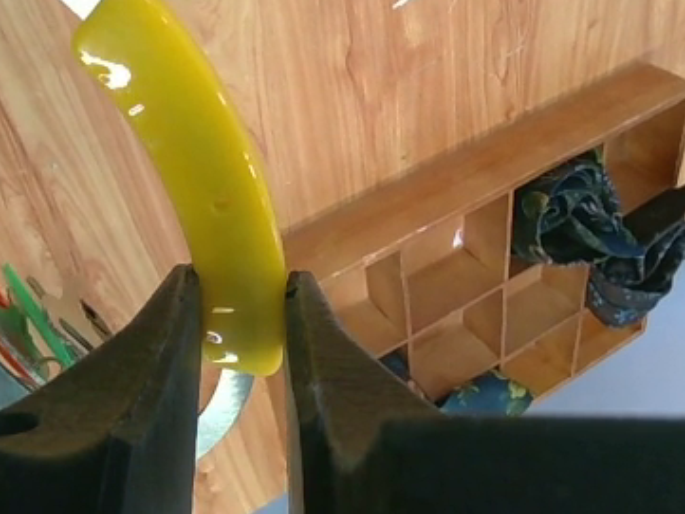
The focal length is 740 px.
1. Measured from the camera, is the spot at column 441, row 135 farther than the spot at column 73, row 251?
yes
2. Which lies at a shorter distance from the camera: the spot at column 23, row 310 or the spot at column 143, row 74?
the spot at column 143, row 74
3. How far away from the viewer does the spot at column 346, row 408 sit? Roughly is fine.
roughly 8 centimetres
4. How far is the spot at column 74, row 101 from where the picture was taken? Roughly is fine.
roughly 33 centimetres
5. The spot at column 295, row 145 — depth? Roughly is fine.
roughly 42 centimetres
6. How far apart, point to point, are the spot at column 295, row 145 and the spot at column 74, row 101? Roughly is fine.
roughly 13 centimetres
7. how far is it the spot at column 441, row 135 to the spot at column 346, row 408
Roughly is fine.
roughly 42 centimetres
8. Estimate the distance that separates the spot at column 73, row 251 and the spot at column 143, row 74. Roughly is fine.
roughly 29 centimetres
